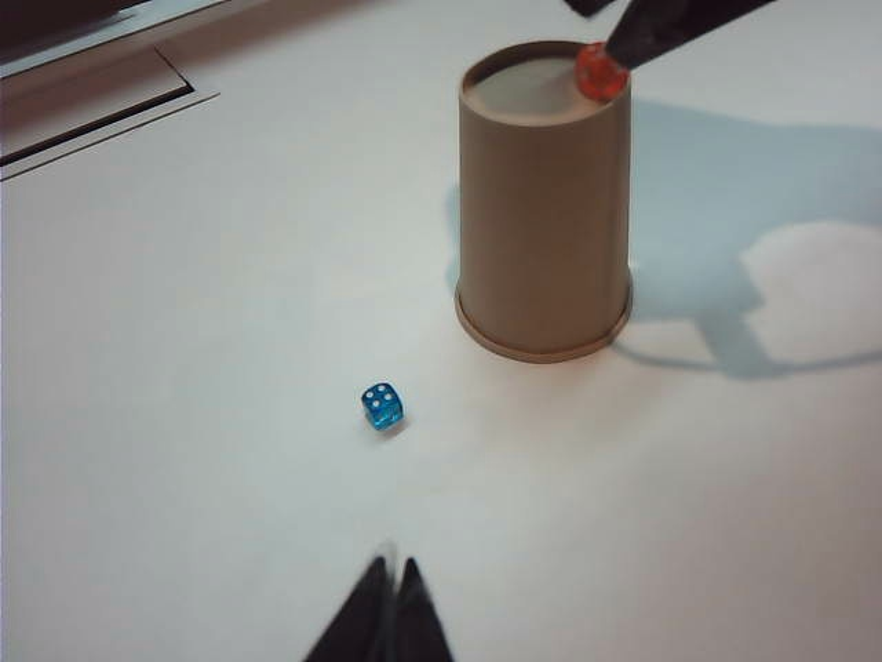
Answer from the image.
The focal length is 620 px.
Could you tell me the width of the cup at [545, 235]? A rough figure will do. 6 centimetres
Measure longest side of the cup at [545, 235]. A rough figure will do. 11 centimetres
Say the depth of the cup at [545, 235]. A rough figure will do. 20 centimetres
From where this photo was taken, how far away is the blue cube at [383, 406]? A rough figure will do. 22 centimetres
